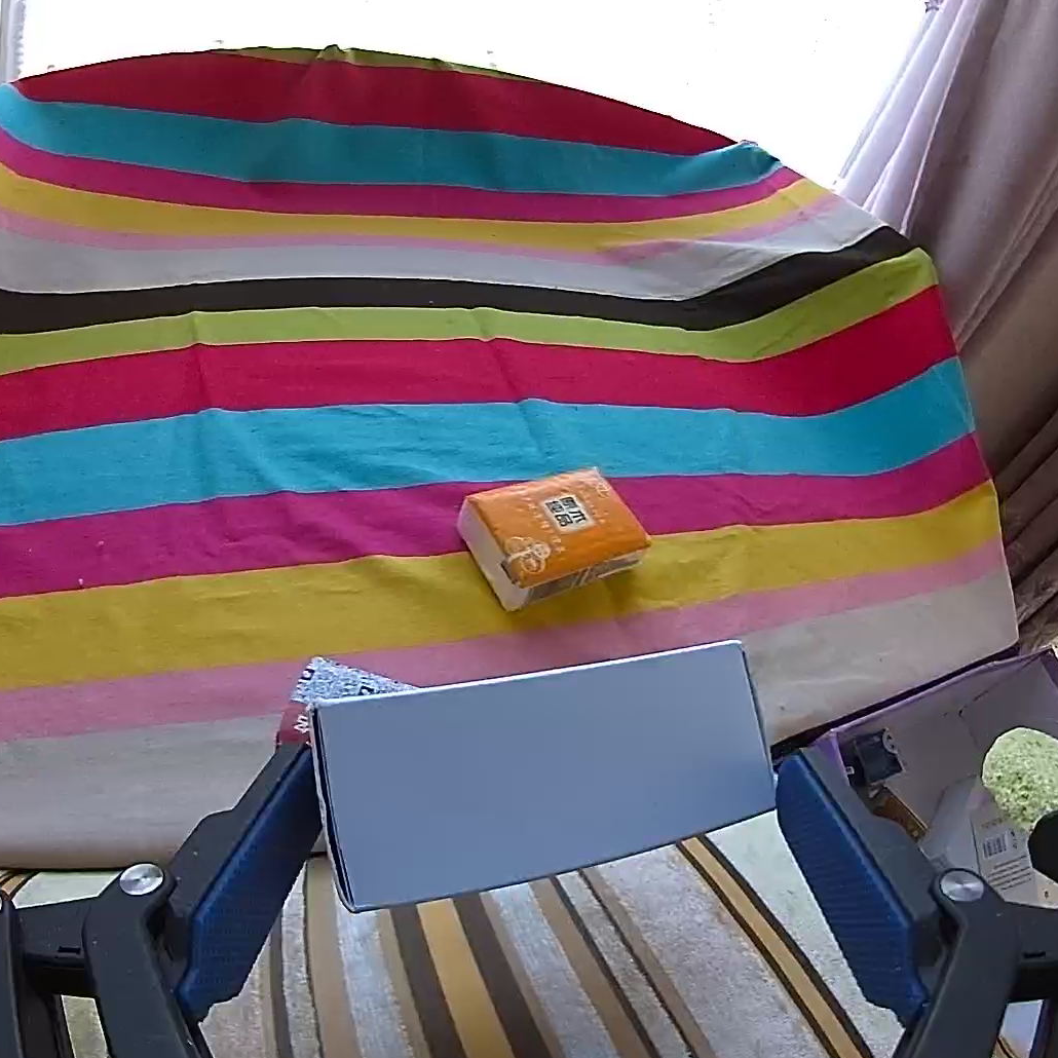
1. How wide is the orange pack from the gripper's point of view? Roughly is fine.
Around 53 millimeters.
2. Work out whether the multicoloured striped cloth at <147, 373> or the sponge is the more distant one.
The multicoloured striped cloth.
3. In the actual world, the sponge at <1031, 776> is how far from the multicoloured striped cloth at <147, 373>? Roughly is fine.
Around 440 millimeters.
